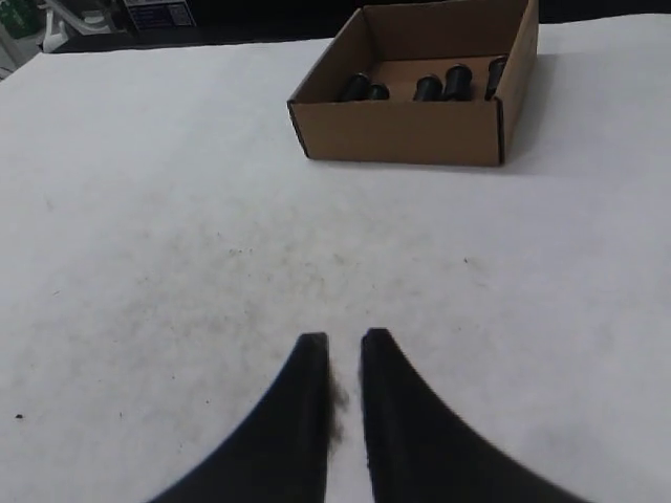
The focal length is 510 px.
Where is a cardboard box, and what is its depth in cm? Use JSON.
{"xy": [399, 44], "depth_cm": 47.7}
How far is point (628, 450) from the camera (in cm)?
20.3
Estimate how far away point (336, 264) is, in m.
0.31
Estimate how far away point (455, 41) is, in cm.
45.9
